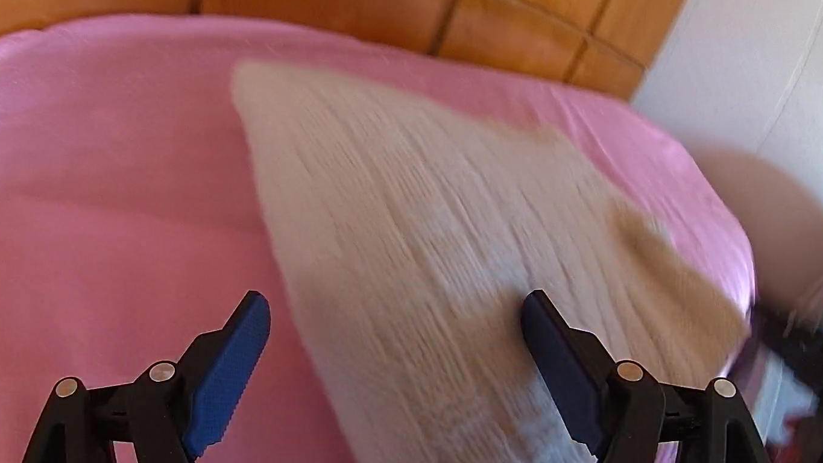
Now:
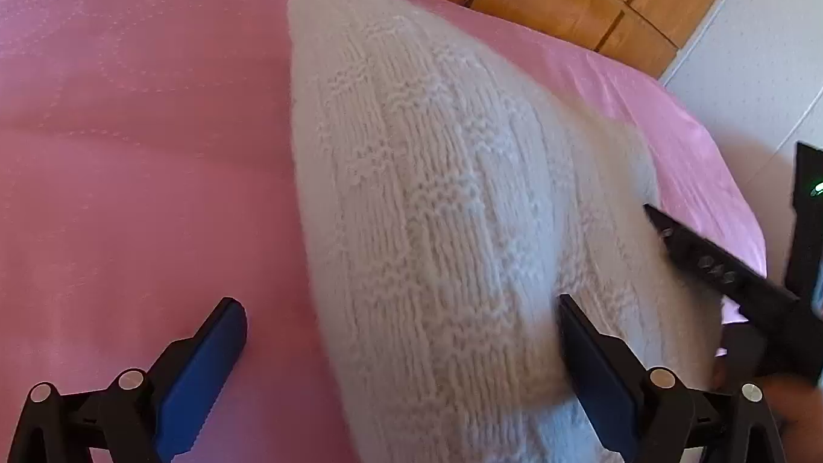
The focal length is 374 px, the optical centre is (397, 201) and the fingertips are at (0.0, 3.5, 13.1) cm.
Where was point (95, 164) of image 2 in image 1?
[104, 231]
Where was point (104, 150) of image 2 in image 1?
[110, 218]
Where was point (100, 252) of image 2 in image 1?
[114, 306]
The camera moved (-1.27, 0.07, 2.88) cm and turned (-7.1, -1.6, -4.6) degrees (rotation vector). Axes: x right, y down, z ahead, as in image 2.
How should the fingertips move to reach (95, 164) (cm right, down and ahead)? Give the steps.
Match in image 1: (104, 231)
Lens distortion: large, but it has little effect on this depth
Without the rotation = (104, 231) rotated by (7.1, 1.6, 4.6) degrees = (120, 162)
Parallax in x = 120 - 95 = 25 px
Pixels from centre = 120 - 397 = -277 px
Depth = (focal length * move right - pixels from centre * move ahead) / parallax = (374 * (-1.27) - (-277) * 2.88) / 25 = (-474.98 - (-797.76)) / 25 = 322.78 / 25 = 12.9 cm
Right of the camera: about -13.9 cm
Down from the camera: about -1.7 cm
From the fingertips = (right, down, depth) - fingertips = (-13.9, -1.7, 12.9) - (0.0, 3.5, 13.1) = (-13.9, -5.2, -0.2) cm
Between the fingers? no
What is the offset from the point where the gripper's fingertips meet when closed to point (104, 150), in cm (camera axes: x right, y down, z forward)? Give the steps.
Match in image 1: (110, 218)
Lens distortion: large, but it has little effect on this depth
Without the rotation = (110, 218) rotated by (7.1, 1.6, 4.6) degrees = (126, 149)
Parallax in x = 126 - 104 = 22 px
Pixels from centre = 126 - 397 = -271 px
Depth = (focal length * move right - pixels from centre * move ahead) / parallax = (374 * (-1.27) - (-271) * 2.88) / 22 = (-474.98 - (-780.48)) / 22 = 305.5 / 22 = 13.9 cm
Right of the camera: about -14.3 cm
Down from the camera: about -2.5 cm
From the fingertips = (right, down, depth) - fingertips = (-14.3, -2.5, 13.9) - (0.0, 3.5, 13.1) = (-14.3, -6.0, 0.8) cm
Between the fingers? no
